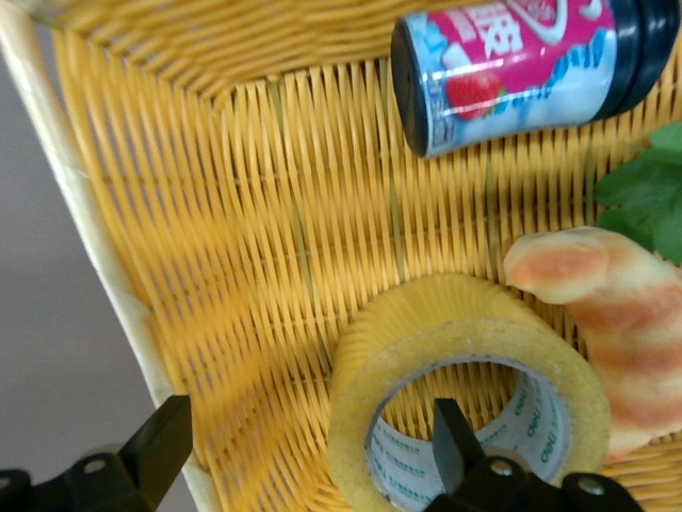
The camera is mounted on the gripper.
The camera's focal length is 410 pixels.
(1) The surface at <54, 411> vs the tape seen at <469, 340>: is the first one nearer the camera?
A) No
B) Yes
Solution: A) No
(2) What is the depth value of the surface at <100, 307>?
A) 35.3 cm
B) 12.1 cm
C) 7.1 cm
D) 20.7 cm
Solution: D) 20.7 cm
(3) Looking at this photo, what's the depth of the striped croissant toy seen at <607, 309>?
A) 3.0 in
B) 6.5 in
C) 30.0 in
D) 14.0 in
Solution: B) 6.5 in
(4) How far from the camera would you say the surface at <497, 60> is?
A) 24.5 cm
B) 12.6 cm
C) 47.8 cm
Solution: B) 12.6 cm
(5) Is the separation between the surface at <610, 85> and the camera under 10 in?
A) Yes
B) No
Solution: A) Yes
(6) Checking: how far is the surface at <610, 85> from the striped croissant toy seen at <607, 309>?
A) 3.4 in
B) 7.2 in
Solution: A) 3.4 in
